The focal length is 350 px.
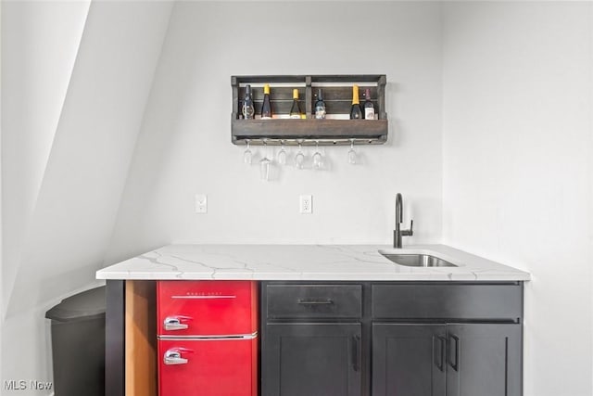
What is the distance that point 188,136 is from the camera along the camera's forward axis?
2.07 metres

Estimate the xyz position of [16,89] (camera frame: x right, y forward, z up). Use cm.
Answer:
(-108, 134, 42)

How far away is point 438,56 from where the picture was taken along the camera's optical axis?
2.06 meters

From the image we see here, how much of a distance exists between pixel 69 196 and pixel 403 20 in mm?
2025

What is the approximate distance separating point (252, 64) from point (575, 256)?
5.83 ft

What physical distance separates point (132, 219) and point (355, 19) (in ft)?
5.82

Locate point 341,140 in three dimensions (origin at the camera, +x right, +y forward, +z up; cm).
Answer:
(26, 199, 33)

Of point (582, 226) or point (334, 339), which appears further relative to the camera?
point (334, 339)

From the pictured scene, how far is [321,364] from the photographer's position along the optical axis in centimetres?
137

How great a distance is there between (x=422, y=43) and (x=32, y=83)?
196 cm

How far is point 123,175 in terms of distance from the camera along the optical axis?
2020 millimetres

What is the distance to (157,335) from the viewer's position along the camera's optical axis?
54.9 inches

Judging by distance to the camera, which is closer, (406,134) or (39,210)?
(39,210)

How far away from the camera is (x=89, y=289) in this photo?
6.18 feet

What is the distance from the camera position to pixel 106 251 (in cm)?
208

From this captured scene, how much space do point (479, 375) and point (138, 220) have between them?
6.17 feet

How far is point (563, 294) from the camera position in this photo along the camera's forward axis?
1112mm

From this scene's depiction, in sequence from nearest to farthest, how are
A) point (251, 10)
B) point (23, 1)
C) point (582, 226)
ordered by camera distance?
point (582, 226) → point (23, 1) → point (251, 10)

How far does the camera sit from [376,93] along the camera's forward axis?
80.0 inches

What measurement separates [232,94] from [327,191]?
2.61 feet

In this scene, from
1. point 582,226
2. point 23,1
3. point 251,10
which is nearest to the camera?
point 582,226

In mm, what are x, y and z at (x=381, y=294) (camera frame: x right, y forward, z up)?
(333, 1368, -378)

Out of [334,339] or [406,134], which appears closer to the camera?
[334,339]
